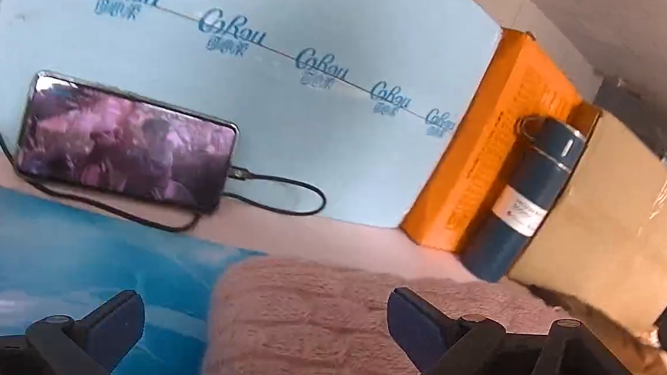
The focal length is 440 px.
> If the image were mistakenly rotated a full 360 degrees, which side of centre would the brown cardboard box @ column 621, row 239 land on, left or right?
Right
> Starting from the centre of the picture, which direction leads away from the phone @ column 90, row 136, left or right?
Right
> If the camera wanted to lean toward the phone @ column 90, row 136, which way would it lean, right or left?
Left
